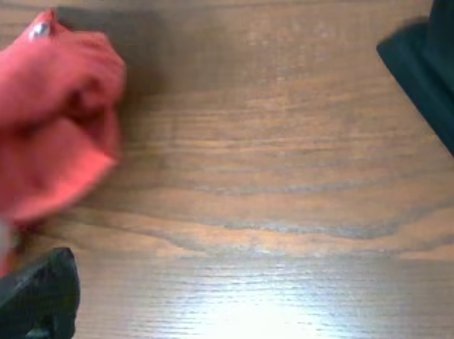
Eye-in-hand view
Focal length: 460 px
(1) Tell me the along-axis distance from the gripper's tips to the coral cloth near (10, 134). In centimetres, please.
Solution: About 16.4 cm
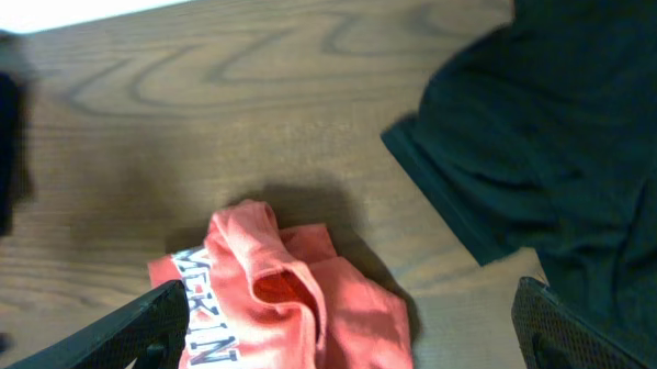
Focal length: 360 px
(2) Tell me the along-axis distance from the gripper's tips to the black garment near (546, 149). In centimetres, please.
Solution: About 21.9 cm
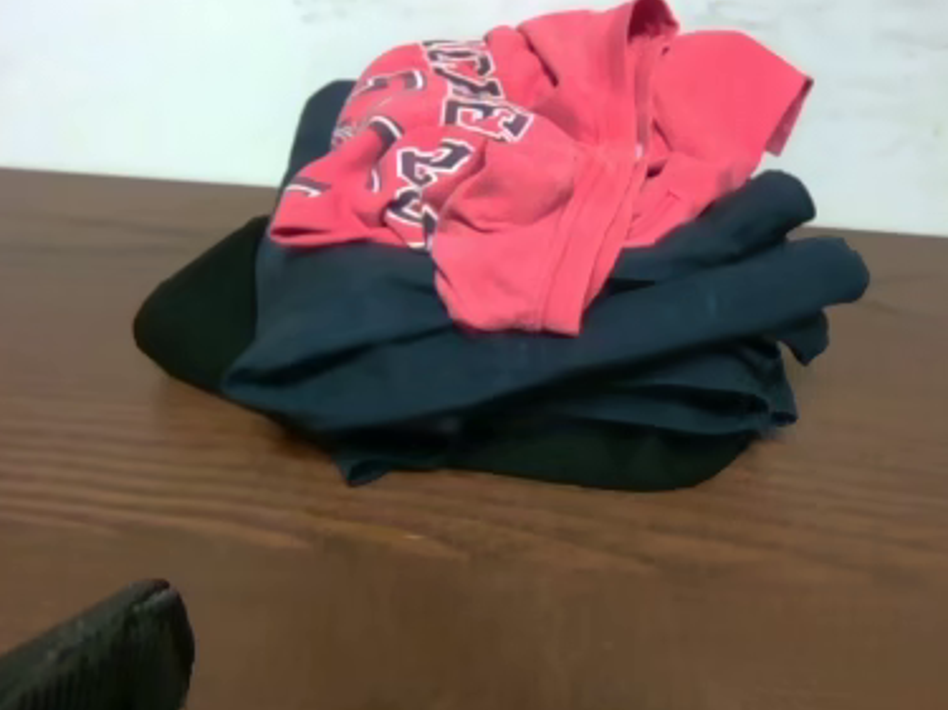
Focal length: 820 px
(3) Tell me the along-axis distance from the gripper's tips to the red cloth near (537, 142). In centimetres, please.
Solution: About 29.6 cm
